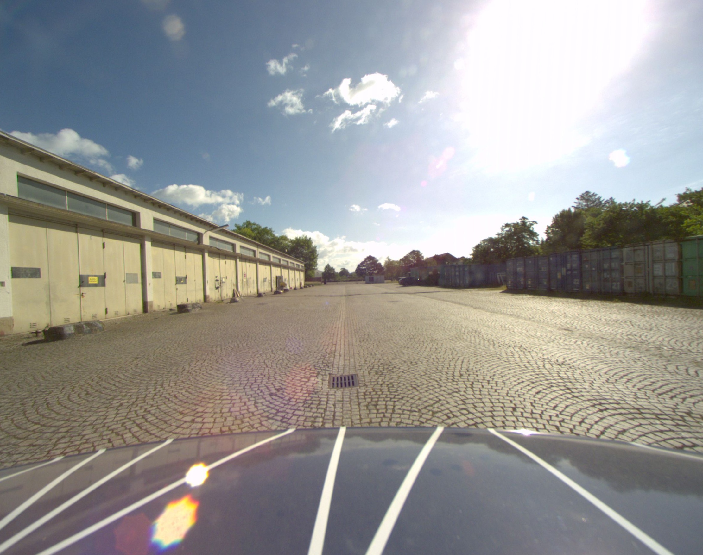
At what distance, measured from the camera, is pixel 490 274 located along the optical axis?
105 ft

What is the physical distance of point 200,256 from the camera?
19152 mm

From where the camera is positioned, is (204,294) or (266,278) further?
(266,278)

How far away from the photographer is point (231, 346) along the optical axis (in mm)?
7118

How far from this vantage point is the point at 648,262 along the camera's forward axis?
44.8 ft

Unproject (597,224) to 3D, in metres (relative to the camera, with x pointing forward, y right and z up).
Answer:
(37.02, 30.53, 6.61)

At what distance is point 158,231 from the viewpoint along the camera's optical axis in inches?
591

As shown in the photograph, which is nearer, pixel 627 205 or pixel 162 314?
pixel 162 314

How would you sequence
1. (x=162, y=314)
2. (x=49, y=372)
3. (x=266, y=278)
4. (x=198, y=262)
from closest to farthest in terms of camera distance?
(x=49, y=372), (x=162, y=314), (x=198, y=262), (x=266, y=278)

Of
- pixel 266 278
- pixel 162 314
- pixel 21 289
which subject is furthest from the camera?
pixel 266 278

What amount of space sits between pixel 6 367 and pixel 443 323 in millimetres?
10884

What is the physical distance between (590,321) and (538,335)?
2916mm

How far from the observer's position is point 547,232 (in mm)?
53949

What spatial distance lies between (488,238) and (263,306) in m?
62.8

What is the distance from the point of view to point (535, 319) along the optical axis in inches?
408

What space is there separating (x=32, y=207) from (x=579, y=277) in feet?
81.6

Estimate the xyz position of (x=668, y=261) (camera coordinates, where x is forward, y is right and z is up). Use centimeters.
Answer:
(1285, 1363, 66)

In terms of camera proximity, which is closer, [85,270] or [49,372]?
[49,372]

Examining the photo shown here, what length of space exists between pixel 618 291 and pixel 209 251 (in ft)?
80.6

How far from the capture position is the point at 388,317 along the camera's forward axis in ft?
38.6

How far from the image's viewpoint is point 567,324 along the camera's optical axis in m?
9.20

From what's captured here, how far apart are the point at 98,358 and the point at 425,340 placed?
7.51m

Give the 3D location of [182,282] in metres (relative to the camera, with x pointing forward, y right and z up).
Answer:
(16.91, -10.11, -0.31)
